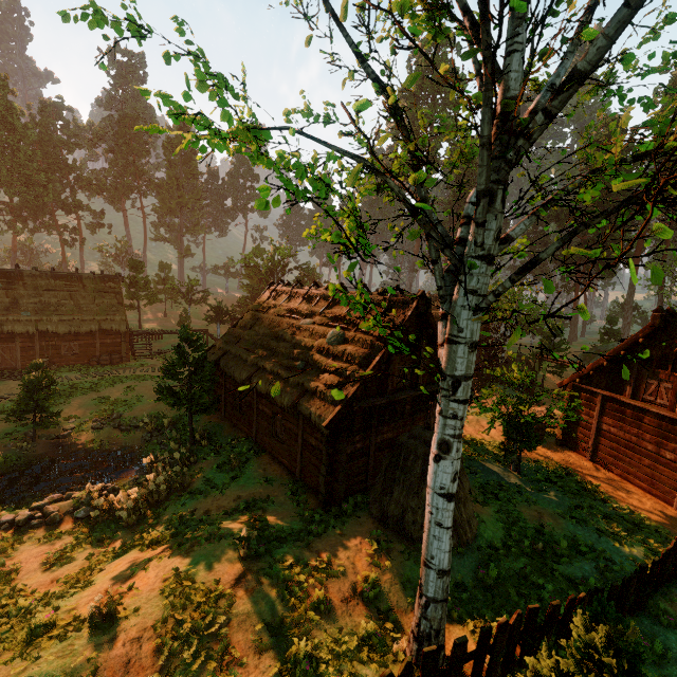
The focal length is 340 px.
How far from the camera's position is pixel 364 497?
1237 cm

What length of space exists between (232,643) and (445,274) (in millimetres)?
8493

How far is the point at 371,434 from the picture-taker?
13258 mm

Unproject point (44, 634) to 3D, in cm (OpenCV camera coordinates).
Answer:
(-591, 595, 682)

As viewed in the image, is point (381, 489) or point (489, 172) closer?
point (489, 172)

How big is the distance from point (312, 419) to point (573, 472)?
13.0 metres

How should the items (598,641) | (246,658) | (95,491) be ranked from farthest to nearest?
(95,491) → (246,658) → (598,641)

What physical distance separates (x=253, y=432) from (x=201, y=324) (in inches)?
1630

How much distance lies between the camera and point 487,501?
13219 millimetres

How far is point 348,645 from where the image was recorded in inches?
270

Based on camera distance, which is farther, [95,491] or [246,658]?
[95,491]

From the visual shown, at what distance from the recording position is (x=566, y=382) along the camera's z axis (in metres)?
18.9

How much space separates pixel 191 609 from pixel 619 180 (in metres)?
11.3

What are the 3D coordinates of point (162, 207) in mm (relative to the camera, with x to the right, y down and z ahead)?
(-32146, -23844, 61781)

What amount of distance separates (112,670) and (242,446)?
10.7 metres

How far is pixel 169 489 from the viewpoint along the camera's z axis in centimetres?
1404

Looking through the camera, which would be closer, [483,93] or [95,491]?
[483,93]

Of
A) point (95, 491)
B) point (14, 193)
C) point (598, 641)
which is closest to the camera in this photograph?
point (598, 641)

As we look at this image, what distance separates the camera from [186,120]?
457 centimetres

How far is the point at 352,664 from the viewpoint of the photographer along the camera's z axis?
6.59 metres

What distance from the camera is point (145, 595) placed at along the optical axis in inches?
302

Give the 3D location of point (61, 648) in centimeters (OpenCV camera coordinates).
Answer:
(-529, 593, 647)

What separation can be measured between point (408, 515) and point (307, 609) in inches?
153
